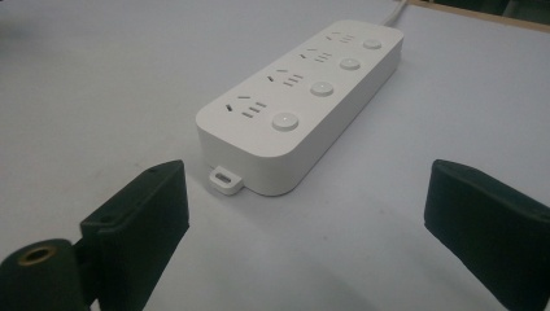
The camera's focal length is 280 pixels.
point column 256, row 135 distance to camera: 15.2 centimetres
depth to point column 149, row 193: 7.0 centimetres
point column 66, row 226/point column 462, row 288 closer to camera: Point column 462, row 288
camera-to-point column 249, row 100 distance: 17.5 centimetres
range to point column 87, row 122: 21.5 centimetres
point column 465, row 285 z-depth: 12.3 centimetres
